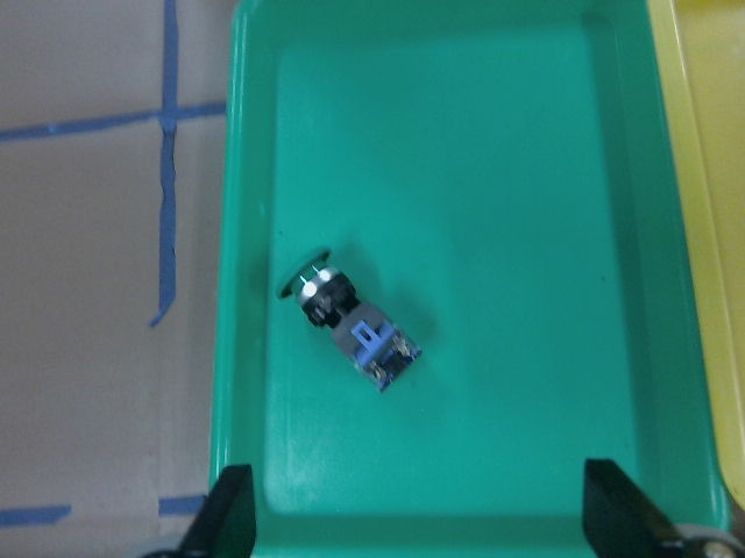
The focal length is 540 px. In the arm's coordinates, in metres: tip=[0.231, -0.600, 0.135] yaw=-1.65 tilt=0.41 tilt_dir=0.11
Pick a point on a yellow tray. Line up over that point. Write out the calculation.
Yellow tray: at (700, 34)
Where the gripper would land: (420, 457)
Error right in the image ~ 0.179 m
Error up in the image ~ 0.239 m
Image right, in the arm's axes = (cos(yaw), sin(yaw)) = (cos(-1.65), sin(-1.65)) = (-0.079, -0.997)
Image up, in the arm's axes = (-sin(yaw), cos(yaw)) = (0.997, -0.079)
Move = error right * image right + error up * image up = 0.179 * (-0.079, -0.997) + 0.239 * (0.997, -0.079) = (0.224, -0.197) m
Goal = tip + move = (0.231, -0.600) + (0.224, -0.197) = (0.455, -0.797) m
Distance to move = sqrt(0.224**2 + (-0.197)**2) = 0.298 m
Lined up to begin with (within 0.02 m)? 0.298 >= 0.02, so no
